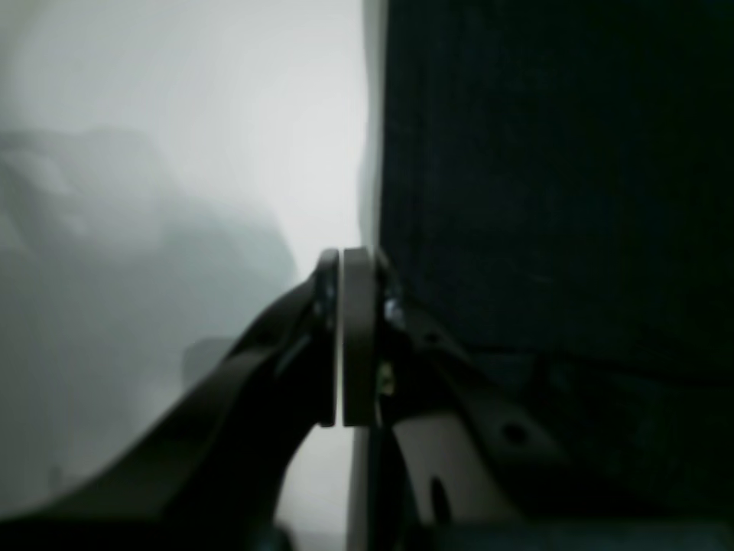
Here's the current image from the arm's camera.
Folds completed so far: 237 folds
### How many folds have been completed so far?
237 folds

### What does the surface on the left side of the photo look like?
It is a pale, plain, smooth-looking surface with soft grey shadows on it.

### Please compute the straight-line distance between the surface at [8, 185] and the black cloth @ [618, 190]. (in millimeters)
About 261 millimeters.

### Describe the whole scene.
A dark gripper reaches in from the bottom of the view, with its fingers meeting near the middle. A pale surface with soft shadows fills the left side, and dark fabric covers most of the right side.

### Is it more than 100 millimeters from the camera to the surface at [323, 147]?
yes

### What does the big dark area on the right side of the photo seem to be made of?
It seems to be made of woven fabric.

